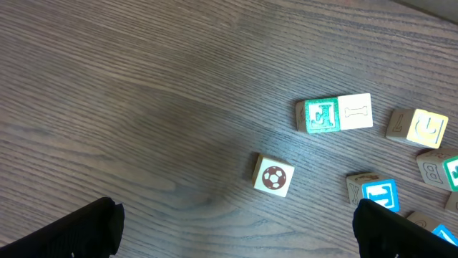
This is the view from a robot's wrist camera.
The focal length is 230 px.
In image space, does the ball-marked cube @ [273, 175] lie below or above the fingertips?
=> Above.
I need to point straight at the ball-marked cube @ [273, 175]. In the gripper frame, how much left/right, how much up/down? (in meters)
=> Right 0.040 meters; down 0.057 meters.
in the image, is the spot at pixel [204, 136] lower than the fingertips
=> No.
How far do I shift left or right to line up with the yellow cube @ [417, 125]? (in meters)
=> Right 0.171 meters.
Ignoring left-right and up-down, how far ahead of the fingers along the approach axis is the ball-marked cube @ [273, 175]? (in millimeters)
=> 101 millimeters.
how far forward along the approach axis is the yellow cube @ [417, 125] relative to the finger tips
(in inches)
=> 4.7 inches.
